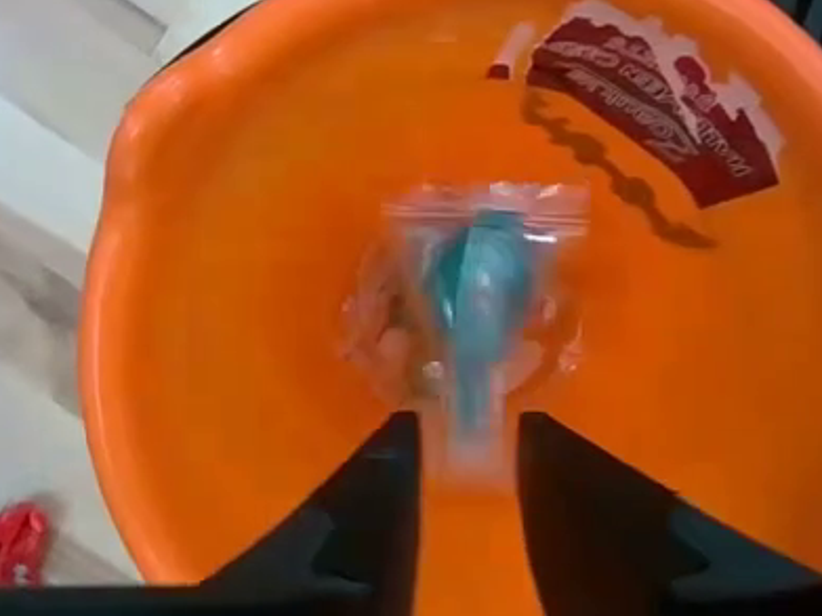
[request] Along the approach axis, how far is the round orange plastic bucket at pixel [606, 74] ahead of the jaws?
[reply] 7.4 cm
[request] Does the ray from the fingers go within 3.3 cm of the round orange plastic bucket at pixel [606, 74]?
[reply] no
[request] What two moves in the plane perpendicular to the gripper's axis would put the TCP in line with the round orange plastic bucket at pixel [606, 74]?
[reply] 3.3 cm to the right, 5.6 cm up
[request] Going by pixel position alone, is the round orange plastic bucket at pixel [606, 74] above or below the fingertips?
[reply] above
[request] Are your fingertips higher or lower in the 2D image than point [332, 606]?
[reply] higher
